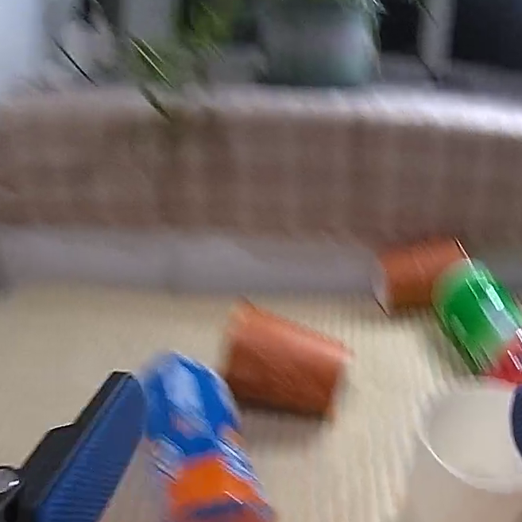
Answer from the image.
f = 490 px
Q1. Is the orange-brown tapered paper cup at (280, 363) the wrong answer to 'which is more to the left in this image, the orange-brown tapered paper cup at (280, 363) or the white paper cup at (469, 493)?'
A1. no

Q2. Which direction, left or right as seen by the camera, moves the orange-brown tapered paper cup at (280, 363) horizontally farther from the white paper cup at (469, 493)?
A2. left

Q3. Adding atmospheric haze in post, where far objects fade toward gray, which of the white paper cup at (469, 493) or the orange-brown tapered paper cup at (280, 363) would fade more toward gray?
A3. the orange-brown tapered paper cup

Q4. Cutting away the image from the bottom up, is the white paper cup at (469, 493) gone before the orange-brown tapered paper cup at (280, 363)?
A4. yes

